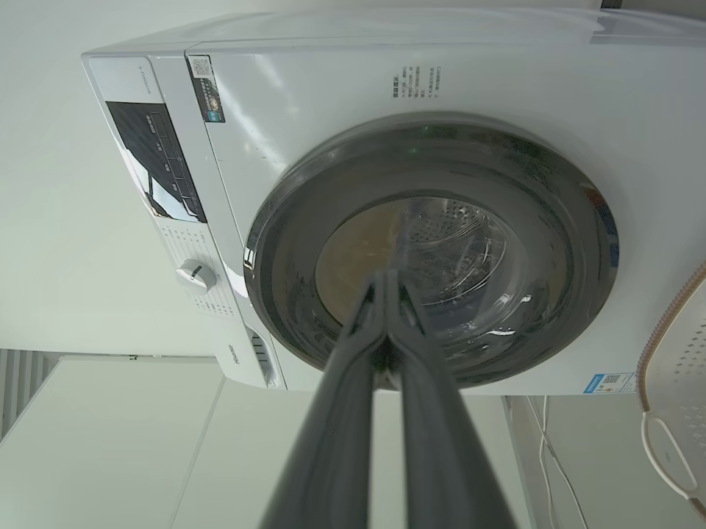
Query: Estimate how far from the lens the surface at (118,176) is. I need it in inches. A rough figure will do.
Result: The depth is 45 in.
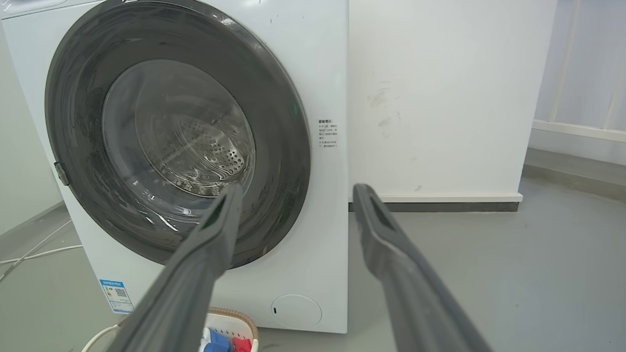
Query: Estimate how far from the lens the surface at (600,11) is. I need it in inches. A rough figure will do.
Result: The depth is 44 in.
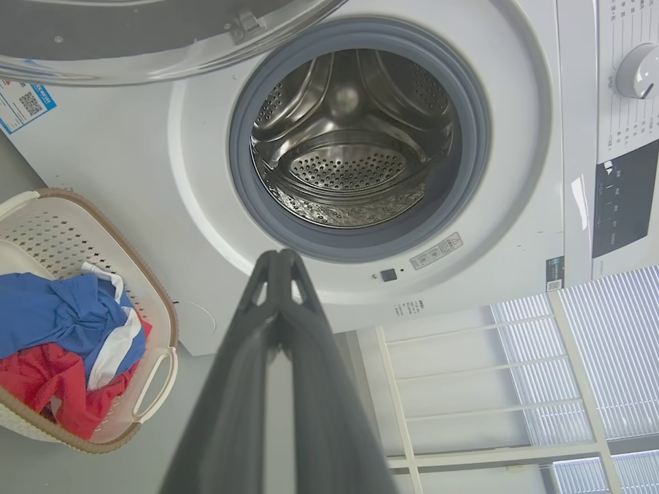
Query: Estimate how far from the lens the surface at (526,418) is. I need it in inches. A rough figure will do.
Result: The depth is 68 in.
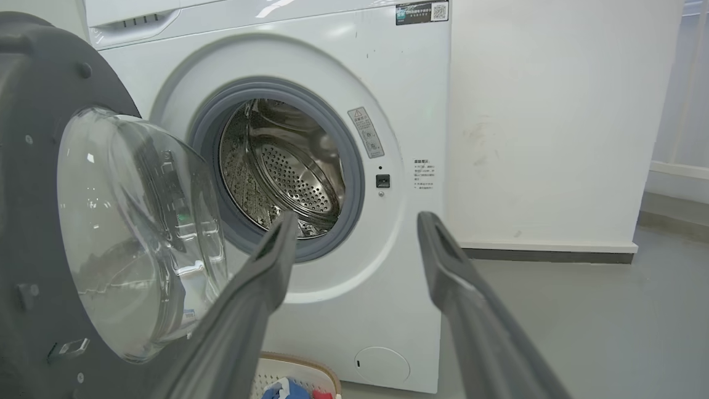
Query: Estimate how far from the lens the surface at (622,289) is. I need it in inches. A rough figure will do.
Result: The depth is 36 in.
